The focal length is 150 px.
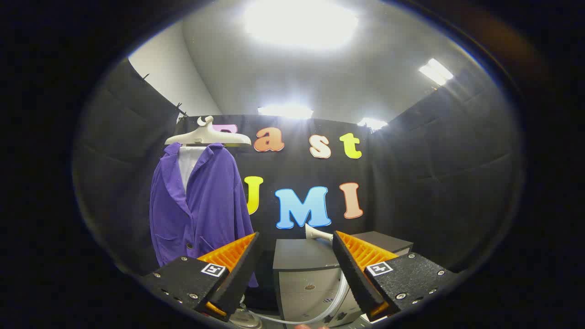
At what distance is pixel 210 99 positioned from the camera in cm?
277.4

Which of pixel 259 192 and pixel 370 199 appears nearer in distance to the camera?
pixel 259 192

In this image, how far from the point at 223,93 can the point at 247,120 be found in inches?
103.58

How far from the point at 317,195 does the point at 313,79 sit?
2629 mm

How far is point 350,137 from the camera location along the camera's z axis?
4.143 feet

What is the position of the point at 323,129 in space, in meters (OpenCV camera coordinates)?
(0.229, -0.418, 1.266)

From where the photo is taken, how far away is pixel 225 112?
3.528 metres

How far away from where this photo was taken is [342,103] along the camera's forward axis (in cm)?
300.8

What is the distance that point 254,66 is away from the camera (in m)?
2.055

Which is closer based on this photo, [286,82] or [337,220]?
[337,220]

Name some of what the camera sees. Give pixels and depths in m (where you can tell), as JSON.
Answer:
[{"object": "purple jacket", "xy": [201, 205], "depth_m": 0.361}, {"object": "dark-topped cabinet", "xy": [297, 256], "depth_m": 0.449}, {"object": "pale hanger", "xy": [208, 135]}]

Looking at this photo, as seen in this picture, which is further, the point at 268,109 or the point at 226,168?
the point at 268,109

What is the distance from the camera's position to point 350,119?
358.1cm

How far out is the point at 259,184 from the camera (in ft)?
3.181

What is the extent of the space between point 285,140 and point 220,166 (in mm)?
778

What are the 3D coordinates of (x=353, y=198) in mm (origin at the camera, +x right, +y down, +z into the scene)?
(412, 236, 1022)

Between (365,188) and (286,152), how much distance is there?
68.8 centimetres

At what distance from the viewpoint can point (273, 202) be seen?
36.87 inches
